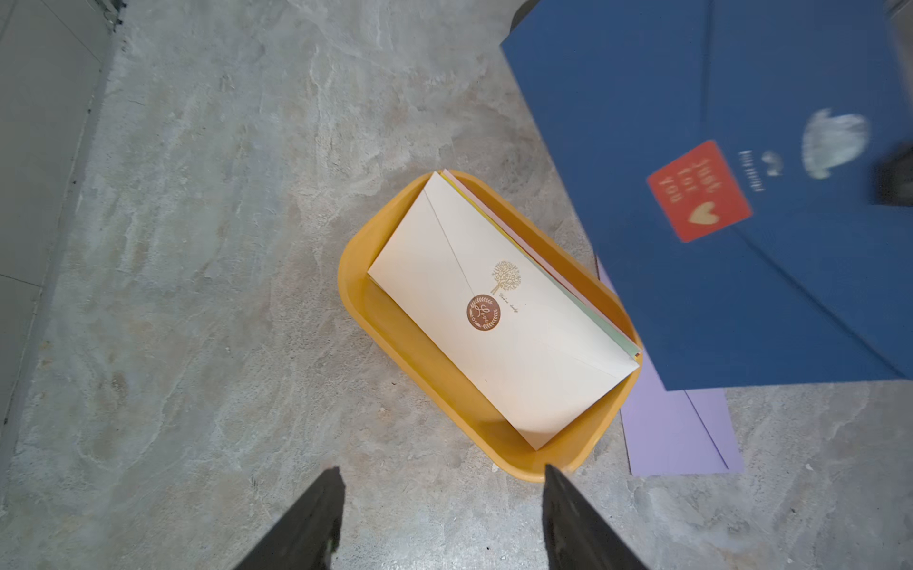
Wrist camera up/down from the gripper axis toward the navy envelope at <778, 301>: up
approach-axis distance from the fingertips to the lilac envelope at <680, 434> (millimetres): 154
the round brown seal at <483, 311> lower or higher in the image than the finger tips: higher
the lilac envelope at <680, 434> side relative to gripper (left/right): right
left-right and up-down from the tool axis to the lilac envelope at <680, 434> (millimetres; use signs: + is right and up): (+225, -159)
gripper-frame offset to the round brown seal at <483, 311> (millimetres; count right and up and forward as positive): (+34, -51, +185)
